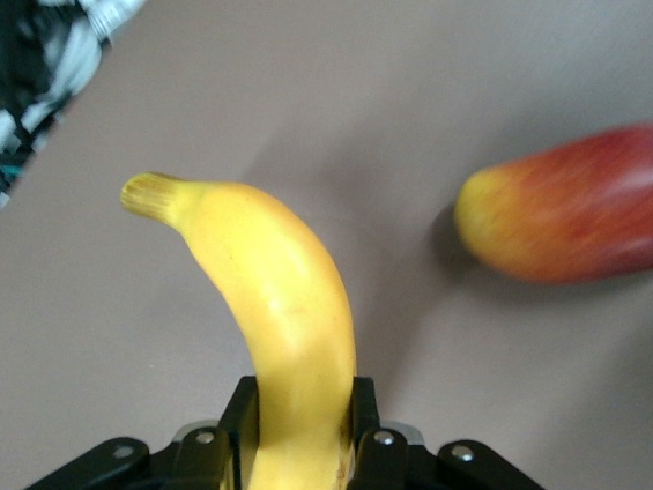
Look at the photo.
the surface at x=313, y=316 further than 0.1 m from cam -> Yes.
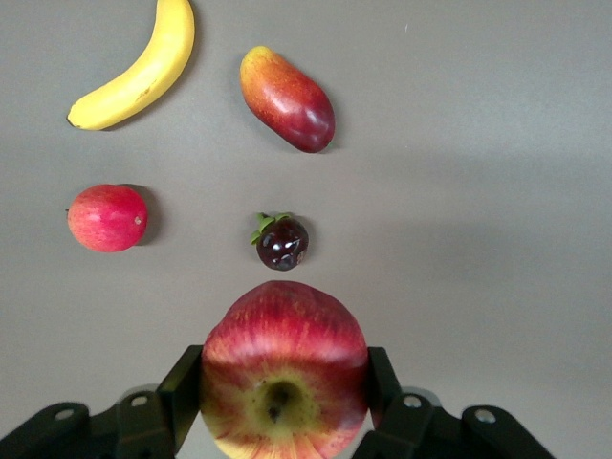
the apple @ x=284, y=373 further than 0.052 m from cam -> Yes.
